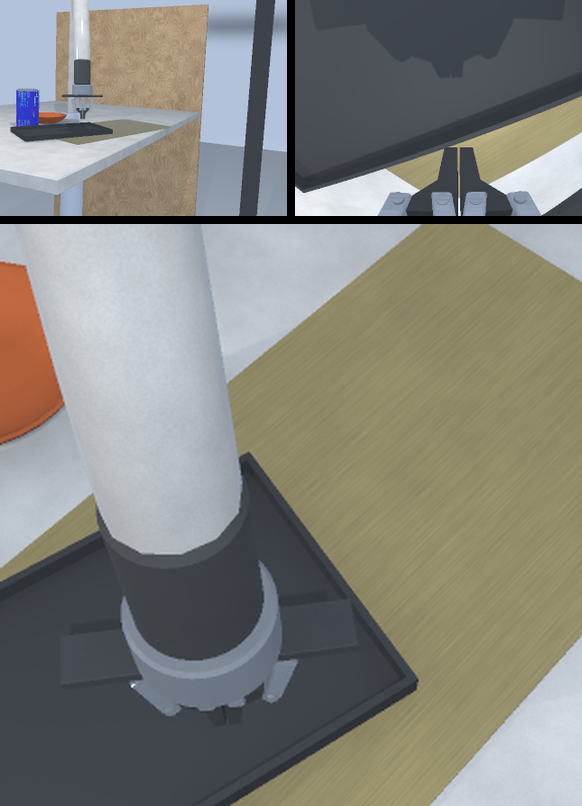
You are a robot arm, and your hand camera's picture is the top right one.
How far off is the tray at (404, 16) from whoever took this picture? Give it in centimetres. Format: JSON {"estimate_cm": 11.2}
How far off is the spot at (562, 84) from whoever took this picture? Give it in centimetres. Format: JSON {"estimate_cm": 13.0}
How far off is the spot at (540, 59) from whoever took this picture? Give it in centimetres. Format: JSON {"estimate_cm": 12.2}
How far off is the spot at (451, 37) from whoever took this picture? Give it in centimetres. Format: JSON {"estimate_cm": 11.8}
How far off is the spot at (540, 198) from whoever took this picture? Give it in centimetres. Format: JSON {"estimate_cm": 21.2}
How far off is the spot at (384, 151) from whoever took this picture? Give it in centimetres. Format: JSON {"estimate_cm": 16.8}
